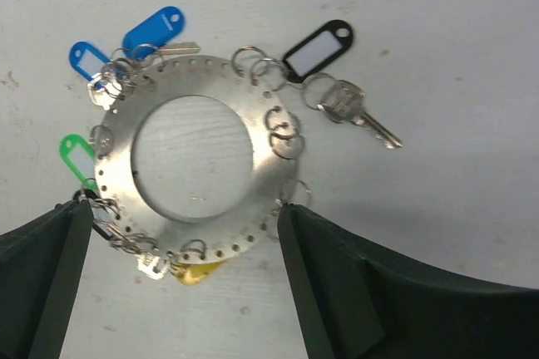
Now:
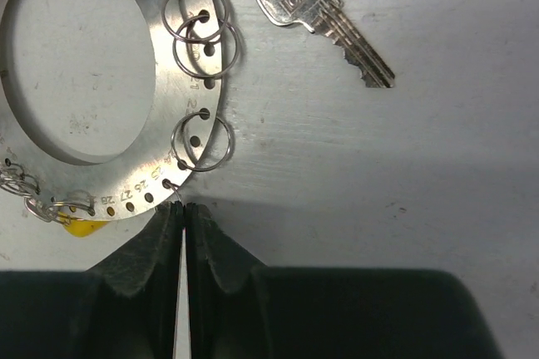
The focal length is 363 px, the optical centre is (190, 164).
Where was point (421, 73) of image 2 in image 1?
[413, 139]
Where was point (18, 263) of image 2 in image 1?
[125, 331]
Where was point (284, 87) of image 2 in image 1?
[341, 155]
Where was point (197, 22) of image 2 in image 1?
[281, 128]
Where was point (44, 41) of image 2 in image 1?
[169, 146]
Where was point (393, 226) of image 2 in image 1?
[421, 224]
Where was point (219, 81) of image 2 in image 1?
[302, 156]
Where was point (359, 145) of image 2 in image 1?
[391, 181]
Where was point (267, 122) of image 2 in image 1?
[334, 176]
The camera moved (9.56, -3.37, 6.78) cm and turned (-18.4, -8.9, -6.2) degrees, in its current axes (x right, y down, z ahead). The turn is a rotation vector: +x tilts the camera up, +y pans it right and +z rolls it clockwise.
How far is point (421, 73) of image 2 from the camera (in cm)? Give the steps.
In image 1: (413, 139)
Lens distortion: small
Without the rotation = (413, 139) rotated by (18.4, 8.9, 6.2) degrees = (529, 37)
Disparity in x = 529 − 421 = 108 px
Pixels from centre = 529 − 190 = 339 px
Depth = (focal length × move right − pixels from centre × move ahead) / disparity = (363 × 9.56 − 339 × 6.78) / 108 = (3470.28 − 2298.42) / 108 = 1171.86 / 108 = 10.9 cm
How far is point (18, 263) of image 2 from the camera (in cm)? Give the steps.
In image 1: (125, 331)
Lens distortion: small
Without the rotation = (125, 331) rotated by (18.4, 8.9, 6.2) degrees = (176, 198)
Disparity in x = 176 − 18 = 158 px
Pixels from centre = 176 − 190 = -14 px
Depth = (focal length × move right − pixels from centre × move ahead) / disparity = (363 × 9.56 − (-14) × 6.78) / 158 = (3470.28 − (-94.92)) / 158 = 3565.2 / 158 = 22.6 cm
